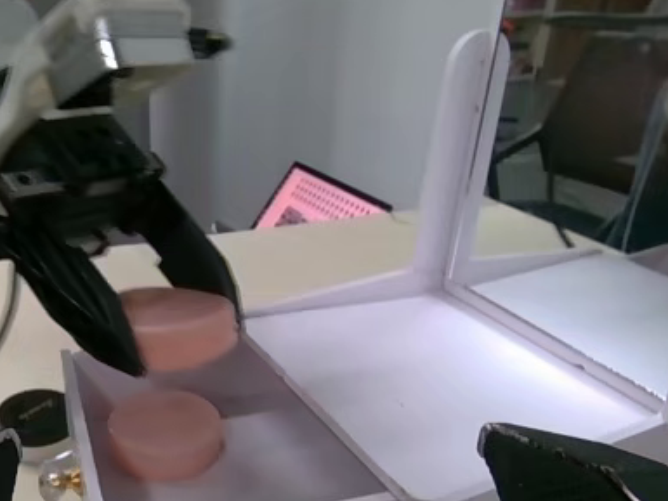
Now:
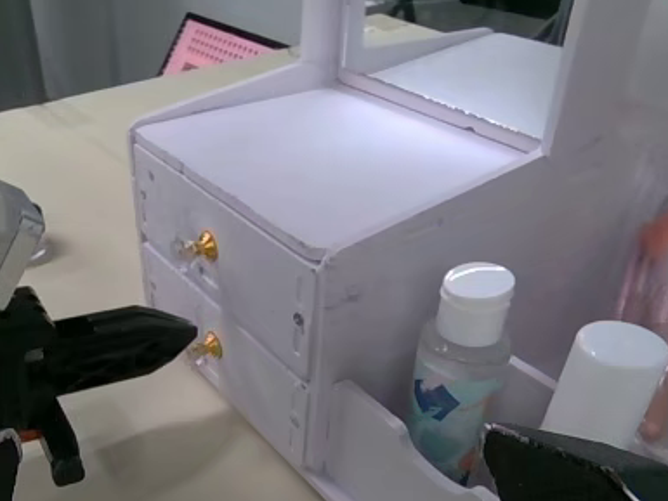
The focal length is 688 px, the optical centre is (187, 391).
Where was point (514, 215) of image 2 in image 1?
hidden
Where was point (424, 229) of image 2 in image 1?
hidden
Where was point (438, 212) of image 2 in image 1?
hidden
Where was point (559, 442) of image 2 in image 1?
on the gripper
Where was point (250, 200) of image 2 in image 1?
[351, 424]
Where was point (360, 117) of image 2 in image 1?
[466, 336]
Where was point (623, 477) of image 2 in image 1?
on the gripper
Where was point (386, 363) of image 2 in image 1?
out of view
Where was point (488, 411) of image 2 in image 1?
out of view
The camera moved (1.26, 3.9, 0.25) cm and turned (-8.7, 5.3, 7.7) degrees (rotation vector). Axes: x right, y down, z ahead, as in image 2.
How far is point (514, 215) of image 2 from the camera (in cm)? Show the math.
Same point in image 1: hidden, so can't triangulate
Depth by eye ~ 25.3 cm
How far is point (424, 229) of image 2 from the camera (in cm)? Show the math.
Same point in image 1: hidden, so can't triangulate
Depth by eye ~ 23.2 cm
